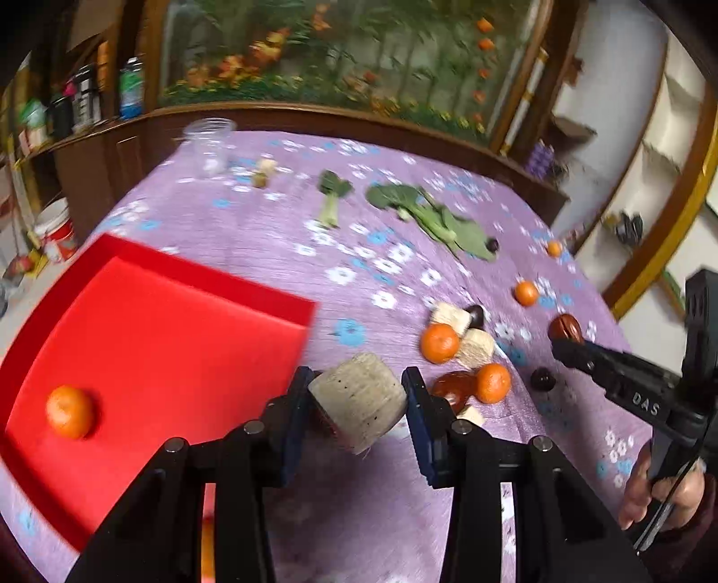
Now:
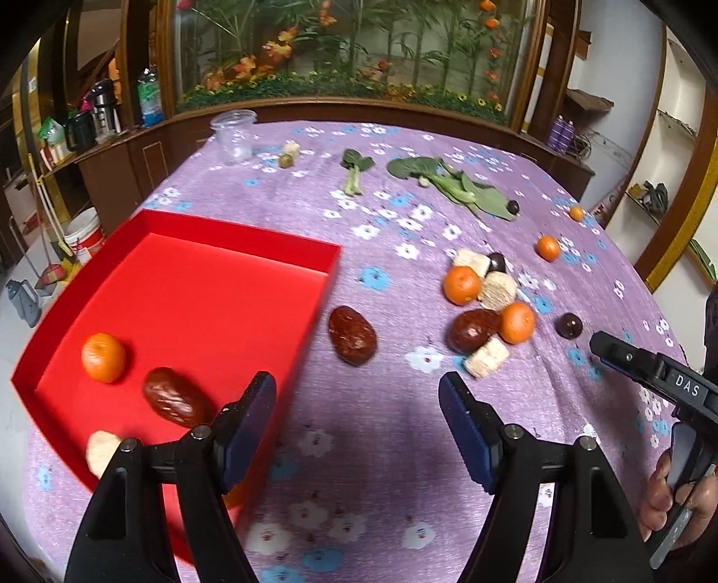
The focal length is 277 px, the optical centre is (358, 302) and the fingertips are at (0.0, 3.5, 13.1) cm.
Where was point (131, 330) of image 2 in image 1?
[94, 378]
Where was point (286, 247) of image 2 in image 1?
[256, 295]
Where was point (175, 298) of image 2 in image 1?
[138, 344]
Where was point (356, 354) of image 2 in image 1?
[331, 423]
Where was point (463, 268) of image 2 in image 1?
[442, 326]
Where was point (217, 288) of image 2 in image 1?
[182, 336]
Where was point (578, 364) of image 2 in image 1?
[549, 418]
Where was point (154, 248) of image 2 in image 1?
[115, 279]
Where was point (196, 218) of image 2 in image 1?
[160, 252]
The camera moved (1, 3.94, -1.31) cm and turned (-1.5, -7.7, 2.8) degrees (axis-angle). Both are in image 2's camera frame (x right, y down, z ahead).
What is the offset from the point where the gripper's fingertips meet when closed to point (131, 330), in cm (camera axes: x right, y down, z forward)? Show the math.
In image 1: (94, 378)
Lens distortion: too large to triangulate
Estimated depth ≈ 16.8 cm
Right of the camera ≈ -18.4 cm
Down from the camera ≈ 2.3 cm
From the fingertips = (right, down, depth) − fingertips = (-18.4, 2.3, 16.8) − (0.0, 3.5, 13.1) = (-18.4, -1.2, 3.7) cm
Would the fingertips close on that exact spot? no
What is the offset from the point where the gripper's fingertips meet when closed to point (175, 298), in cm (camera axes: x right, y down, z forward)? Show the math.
In image 1: (138, 344)
Lens distortion: too large to triangulate
Estimated depth ≈ 19.7 cm
Right of the camera ≈ -15.4 cm
Down from the camera ≈ -0.4 cm
From the fingertips = (right, down, depth) − fingertips = (-15.4, -0.4, 19.7) − (0.0, 3.5, 13.1) = (-15.4, -3.9, 6.6) cm
Would the fingertips close on that exact spot? no
